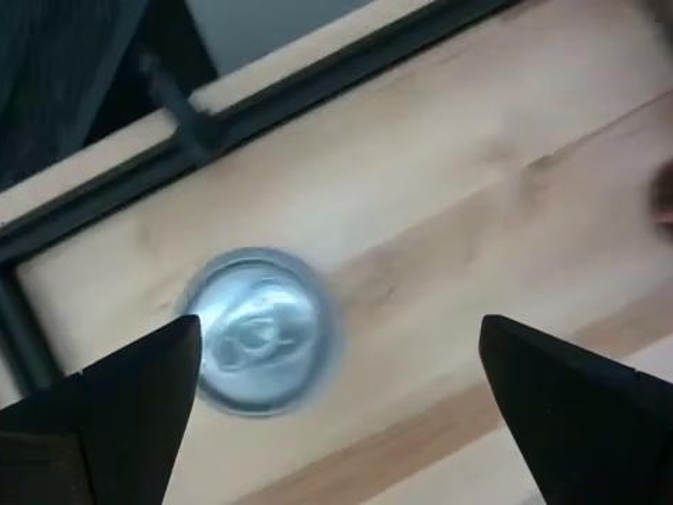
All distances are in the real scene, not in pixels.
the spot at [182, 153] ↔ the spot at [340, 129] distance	9.7 cm
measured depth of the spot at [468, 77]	29.6 cm
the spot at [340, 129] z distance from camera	28.6 cm
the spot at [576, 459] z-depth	7.8 cm
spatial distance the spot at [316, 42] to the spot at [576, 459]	26.5 cm
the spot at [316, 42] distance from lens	28.0 cm
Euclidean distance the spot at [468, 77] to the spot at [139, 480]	29.3 cm
